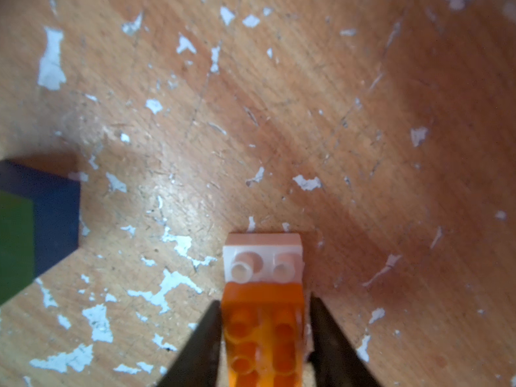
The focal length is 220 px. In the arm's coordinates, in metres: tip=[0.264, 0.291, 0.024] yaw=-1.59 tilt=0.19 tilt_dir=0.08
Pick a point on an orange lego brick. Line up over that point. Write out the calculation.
Orange lego brick: pixel (264, 337)
Where the gripper would land: (267, 311)
Error right in the image: about 0.000 m
Error up in the image: about 0.001 m
Image right, in the arm's axes = (cos(yaw), sin(yaw)) = (cos(-1.59), sin(-1.59)) = (-0.019, -1.000)
Image up, in the arm's axes = (-sin(yaw), cos(yaw)) = (1.000, -0.019)
Move = error right * image right + error up * image up = 0.000 * (-0.019, -1.000) + 0.001 * (1.000, -0.019) = (0.001, 0.000) m
Target = tip + move = (0.264, 0.291) + (0.001, 0.000) = (0.265, 0.291) m
Length of the move = sqrt(0.001^2 + 0.000^2) = 0.001 m
Lined up to begin with (within 0.02 m)? 0.001 < 0.02, so yes
